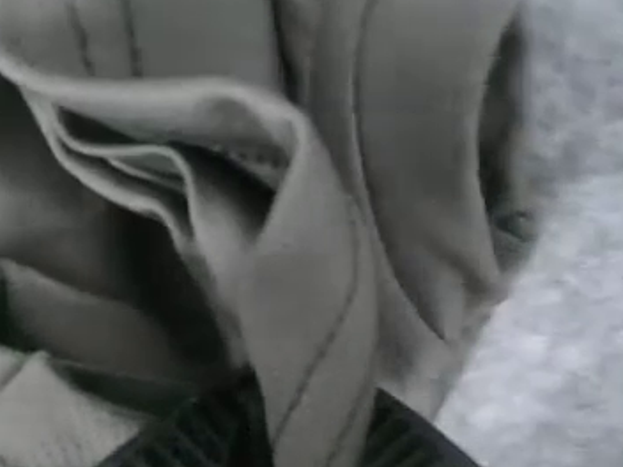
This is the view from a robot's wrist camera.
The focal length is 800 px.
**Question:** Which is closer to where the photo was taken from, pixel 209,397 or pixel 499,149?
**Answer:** Pixel 209,397

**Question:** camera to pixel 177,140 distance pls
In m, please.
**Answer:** Around 0.125 m

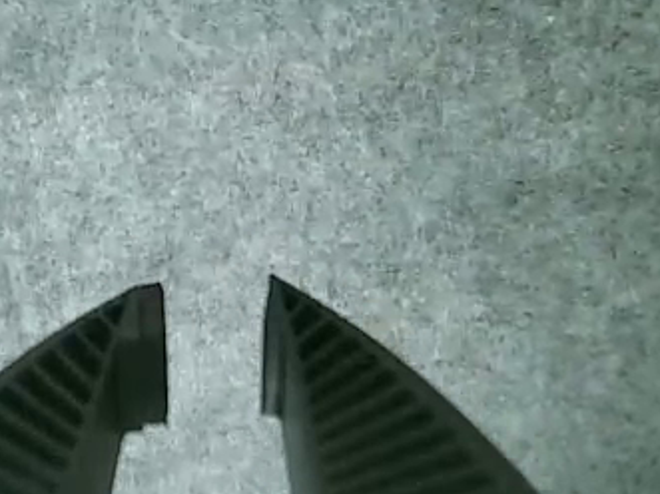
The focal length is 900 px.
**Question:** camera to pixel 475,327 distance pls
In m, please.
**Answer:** Around 0.248 m

